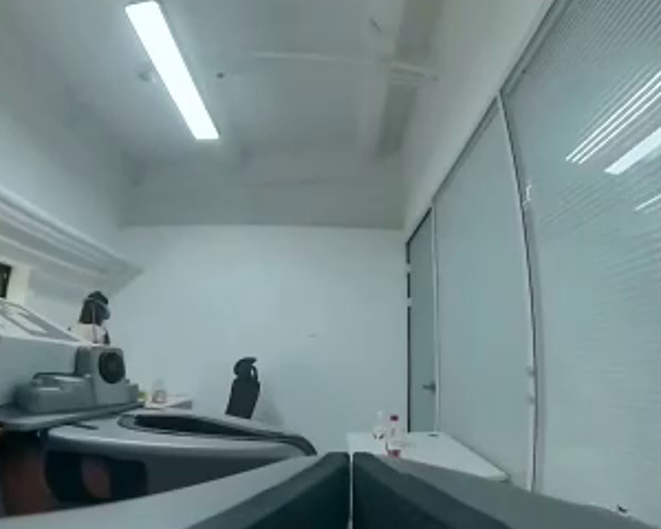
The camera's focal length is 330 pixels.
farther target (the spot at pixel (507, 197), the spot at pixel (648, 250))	the spot at pixel (507, 197)
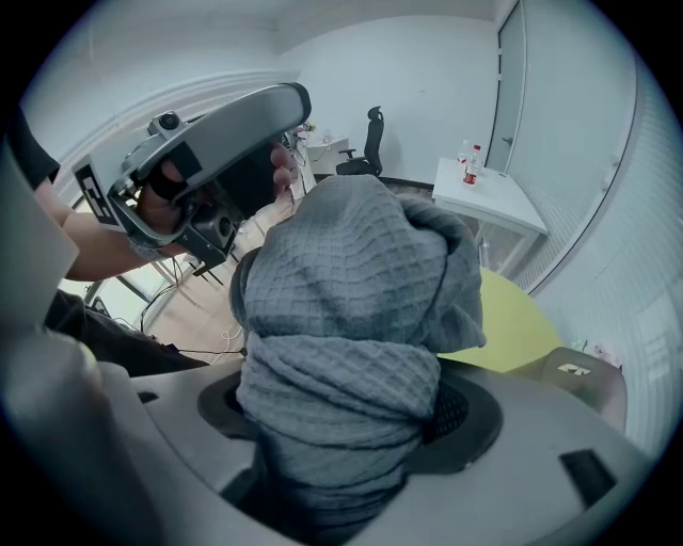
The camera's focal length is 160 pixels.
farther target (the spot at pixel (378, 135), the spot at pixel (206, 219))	the spot at pixel (378, 135)
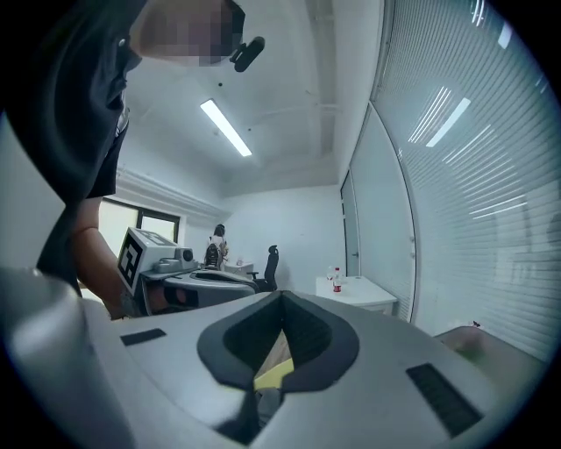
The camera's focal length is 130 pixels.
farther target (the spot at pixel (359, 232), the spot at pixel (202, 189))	the spot at pixel (202, 189)
